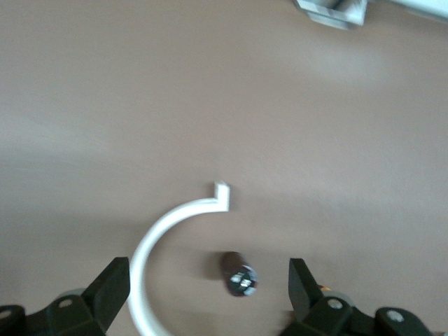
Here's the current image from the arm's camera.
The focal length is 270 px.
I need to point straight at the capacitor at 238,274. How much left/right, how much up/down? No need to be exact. right: 2 centimeters, down: 3 centimeters
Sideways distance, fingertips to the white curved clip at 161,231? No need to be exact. left: 5 centimeters
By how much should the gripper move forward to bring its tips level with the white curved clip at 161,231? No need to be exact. 9 centimeters
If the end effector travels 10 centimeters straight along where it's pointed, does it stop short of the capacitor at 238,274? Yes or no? no
